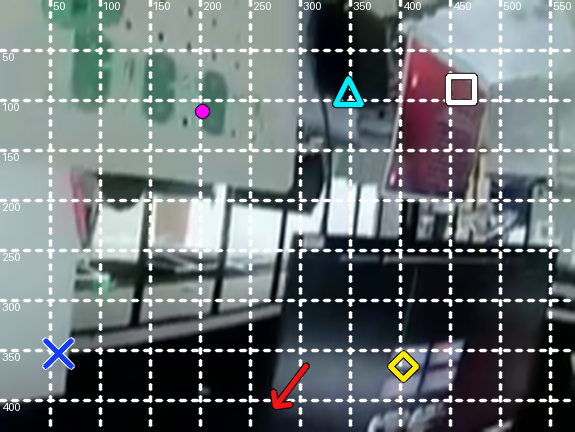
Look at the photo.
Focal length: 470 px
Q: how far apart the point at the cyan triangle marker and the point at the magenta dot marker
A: 232.1 centimeters
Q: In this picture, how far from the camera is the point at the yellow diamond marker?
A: 66.6 centimeters
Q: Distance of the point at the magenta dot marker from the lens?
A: 31.3 centimeters
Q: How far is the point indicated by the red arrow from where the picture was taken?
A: 58.9 centimeters
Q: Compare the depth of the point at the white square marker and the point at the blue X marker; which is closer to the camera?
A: the point at the white square marker
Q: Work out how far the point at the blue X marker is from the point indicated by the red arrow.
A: 268.4 centimeters
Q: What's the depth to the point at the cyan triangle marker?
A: 251.9 centimeters
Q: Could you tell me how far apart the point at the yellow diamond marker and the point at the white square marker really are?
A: 46.3 centimeters
